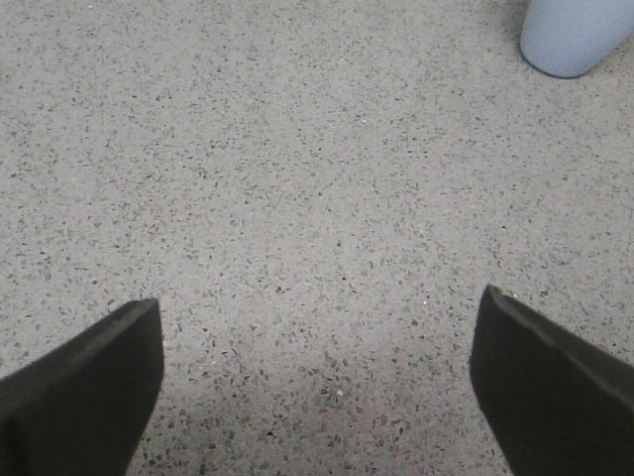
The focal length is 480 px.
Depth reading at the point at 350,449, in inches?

About 8.1 inches

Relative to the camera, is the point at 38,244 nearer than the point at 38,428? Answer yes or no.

No

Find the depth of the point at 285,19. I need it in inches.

About 13.9 inches

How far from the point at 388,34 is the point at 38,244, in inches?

About 10.5 inches

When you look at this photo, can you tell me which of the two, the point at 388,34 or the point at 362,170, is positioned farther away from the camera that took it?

The point at 388,34

